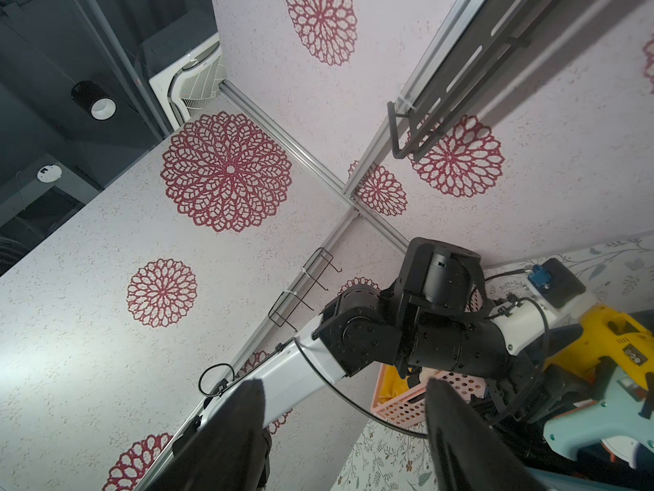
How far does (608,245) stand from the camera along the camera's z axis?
0.431 meters

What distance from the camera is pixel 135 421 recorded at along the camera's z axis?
712 millimetres

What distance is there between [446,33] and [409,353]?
403 mm

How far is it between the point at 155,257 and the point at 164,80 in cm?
221.8

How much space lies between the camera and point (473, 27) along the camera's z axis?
346 mm

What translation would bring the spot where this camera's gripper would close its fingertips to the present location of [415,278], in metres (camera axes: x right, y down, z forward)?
(0.083, -0.018, 0.178)

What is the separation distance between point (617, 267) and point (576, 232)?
119 mm

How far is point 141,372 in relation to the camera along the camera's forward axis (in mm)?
736

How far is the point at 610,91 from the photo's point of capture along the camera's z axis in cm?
33.4

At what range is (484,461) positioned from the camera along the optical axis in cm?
6.2

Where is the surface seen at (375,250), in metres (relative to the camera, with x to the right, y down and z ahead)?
(0.169, 0.015, 0.922)

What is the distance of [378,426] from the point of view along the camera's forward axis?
27.01 inches

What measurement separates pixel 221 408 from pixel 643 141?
56.1 cm

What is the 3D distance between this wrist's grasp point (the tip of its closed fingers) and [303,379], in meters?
0.232

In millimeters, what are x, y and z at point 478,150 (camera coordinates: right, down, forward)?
(297, -173, 515)

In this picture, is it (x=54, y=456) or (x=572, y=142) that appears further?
(x=54, y=456)

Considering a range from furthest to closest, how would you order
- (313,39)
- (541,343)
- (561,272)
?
(313,39)
(541,343)
(561,272)

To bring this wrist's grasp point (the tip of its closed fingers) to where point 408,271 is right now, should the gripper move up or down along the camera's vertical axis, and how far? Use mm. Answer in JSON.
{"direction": "up", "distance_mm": 24}

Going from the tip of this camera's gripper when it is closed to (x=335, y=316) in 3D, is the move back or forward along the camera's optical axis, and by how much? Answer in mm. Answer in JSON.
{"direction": "forward", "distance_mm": 195}

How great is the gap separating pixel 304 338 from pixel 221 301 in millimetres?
570

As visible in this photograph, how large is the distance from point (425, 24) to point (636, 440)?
0.529 metres

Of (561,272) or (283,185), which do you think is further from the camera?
(283,185)

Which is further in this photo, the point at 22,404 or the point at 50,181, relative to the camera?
the point at 50,181

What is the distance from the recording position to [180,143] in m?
0.878

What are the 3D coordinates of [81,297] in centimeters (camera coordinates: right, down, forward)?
(-62.3, 12.3, 74.3)

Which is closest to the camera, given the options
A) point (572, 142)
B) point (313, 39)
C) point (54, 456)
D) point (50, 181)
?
point (572, 142)

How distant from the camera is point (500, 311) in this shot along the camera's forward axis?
30.0 cm
